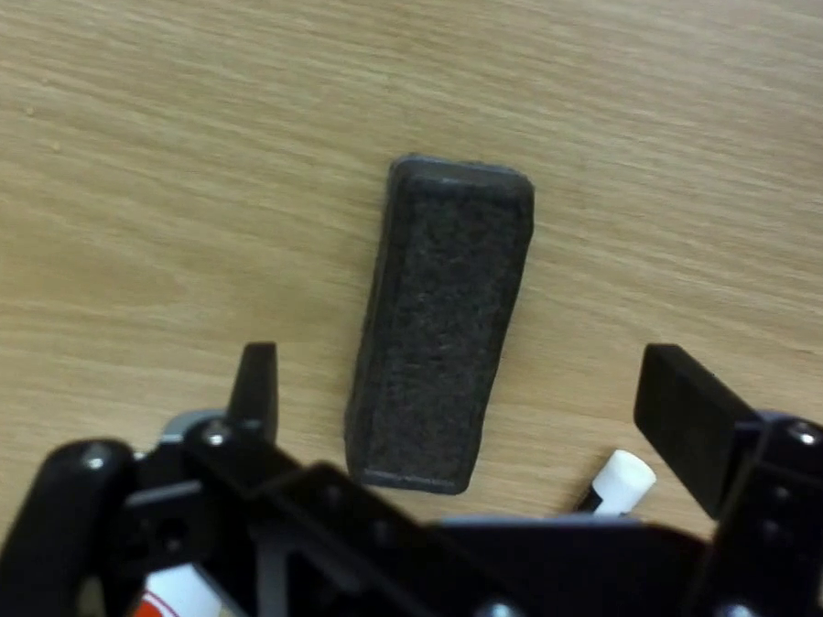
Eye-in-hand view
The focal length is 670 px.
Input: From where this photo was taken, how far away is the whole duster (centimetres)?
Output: 24.6
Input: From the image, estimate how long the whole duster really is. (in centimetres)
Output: 12.9
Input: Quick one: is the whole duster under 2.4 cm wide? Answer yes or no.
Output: No.
